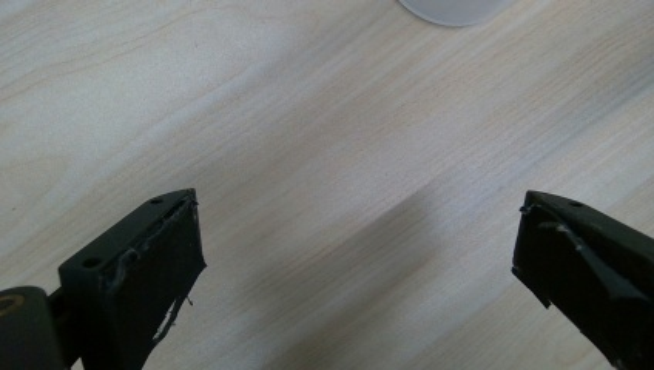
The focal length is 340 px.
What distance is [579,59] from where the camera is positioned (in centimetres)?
13.6

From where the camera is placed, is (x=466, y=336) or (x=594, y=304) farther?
(x=466, y=336)

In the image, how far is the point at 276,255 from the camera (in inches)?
4.85

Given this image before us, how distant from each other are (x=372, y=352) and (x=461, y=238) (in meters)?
0.055

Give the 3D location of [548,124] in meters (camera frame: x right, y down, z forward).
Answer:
(0.089, -0.025, 0.134)

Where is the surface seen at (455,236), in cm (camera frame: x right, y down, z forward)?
(5.0, 2.0, 12.9)

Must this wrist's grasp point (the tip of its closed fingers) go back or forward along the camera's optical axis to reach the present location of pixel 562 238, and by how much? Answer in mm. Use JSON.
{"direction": "back", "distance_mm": 40}

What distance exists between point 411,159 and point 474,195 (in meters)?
0.029

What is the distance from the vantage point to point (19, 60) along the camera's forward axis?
0.390 feet

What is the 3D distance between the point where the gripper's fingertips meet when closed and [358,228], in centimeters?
1.6

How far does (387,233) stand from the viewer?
0.416 ft

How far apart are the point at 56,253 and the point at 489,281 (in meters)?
0.159

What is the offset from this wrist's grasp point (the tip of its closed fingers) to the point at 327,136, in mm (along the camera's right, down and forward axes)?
(-9, -26, 13)

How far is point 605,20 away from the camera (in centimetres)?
13.8

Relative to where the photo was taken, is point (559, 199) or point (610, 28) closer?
point (559, 199)

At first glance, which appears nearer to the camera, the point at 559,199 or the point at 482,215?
the point at 559,199

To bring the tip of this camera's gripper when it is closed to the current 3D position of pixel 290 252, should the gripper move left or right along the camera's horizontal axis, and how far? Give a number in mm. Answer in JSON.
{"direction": "left", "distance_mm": 23}

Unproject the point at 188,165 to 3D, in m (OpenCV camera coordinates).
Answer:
(-0.051, -0.007, 0.122)

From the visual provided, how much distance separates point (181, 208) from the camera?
0.082 m

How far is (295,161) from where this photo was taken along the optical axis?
0.125 meters

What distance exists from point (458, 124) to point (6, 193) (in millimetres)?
167

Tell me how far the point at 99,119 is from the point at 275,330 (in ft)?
0.327

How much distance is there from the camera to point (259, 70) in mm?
126

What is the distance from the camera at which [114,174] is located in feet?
0.393

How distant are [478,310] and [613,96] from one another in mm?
104
